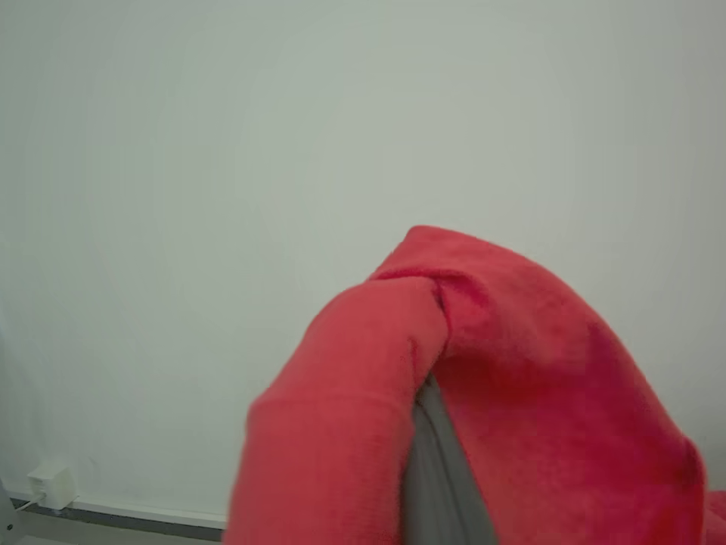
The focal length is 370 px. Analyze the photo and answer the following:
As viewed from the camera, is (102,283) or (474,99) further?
(102,283)

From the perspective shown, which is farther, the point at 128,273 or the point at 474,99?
the point at 128,273

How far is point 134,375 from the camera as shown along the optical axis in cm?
73.3

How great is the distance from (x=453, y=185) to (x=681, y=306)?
34.5cm

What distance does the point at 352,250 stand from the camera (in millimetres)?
563

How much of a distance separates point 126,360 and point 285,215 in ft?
1.505

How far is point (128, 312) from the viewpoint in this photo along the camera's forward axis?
0.706 m

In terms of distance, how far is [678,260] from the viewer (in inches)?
17.25

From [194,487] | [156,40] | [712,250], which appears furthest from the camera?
[194,487]

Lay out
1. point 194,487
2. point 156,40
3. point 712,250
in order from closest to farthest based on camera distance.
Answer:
point 712,250, point 156,40, point 194,487

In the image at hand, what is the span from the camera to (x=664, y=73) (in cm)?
41.1

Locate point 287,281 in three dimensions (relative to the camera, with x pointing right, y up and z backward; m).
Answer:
(-0.125, -0.016, -0.603)

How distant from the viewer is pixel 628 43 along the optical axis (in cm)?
41.7

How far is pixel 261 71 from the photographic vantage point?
0.553 metres

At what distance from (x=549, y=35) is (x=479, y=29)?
0.085 metres

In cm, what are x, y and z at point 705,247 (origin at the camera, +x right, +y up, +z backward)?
(43.1, 3.3, -42.6)

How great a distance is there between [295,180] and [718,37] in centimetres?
55.6

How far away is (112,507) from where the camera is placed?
835 millimetres

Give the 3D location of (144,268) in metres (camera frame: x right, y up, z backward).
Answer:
(-0.393, 0.006, -0.676)

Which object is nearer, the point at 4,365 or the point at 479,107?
the point at 479,107

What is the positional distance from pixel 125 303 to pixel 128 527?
0.556 meters

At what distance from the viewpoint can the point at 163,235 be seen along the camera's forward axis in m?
0.652

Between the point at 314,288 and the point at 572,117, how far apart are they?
0.428 m
